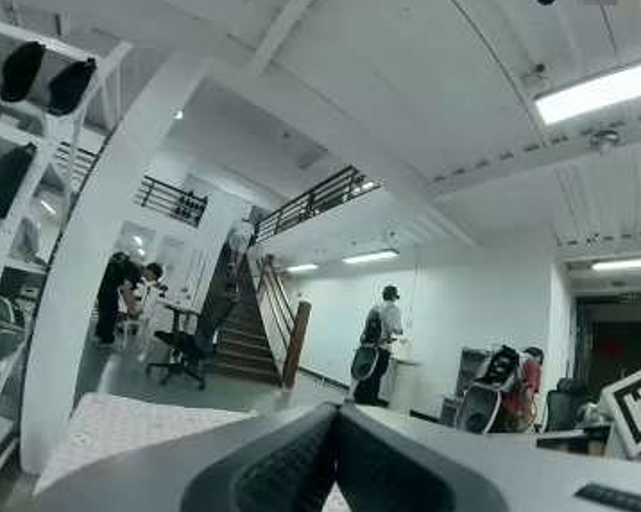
### distance camera the spot at pixel (389, 61)
Roughly is fine. Don't use digits.
one hundred fifty-six centimetres

### What's the camera depth reading for the pale pink sheet seen at (122, 435)? Roughly is fine. Don't use digits.
fifty-eight centimetres

### Is the spot at pixel (450, 258) farther from the camera than the spot at pixel (174, 86)?
yes

### closest to cam between the spot at pixel (296, 342) and the spot at pixel (292, 43)?
the spot at pixel (292, 43)

### Check: the spot at pixel (230, 79) nearer than 400 centimetres to camera?
yes

### please estimate depth for the spot at pixel (541, 77)
Roughly is fine. Don't use digits.
one hundred twenty-eight centimetres

### If you stretched a string from the pale pink sheet seen at (122, 435) straight to the spot at pixel (230, 79), how long would it be? Roughly is fine. Don't use digits.
two hundred eight centimetres

### distance from the spot at pixel (389, 61) to the spot at pixel (450, 258)? Roughly is fine. Don't use digits.
two hundred fifty-seven centimetres

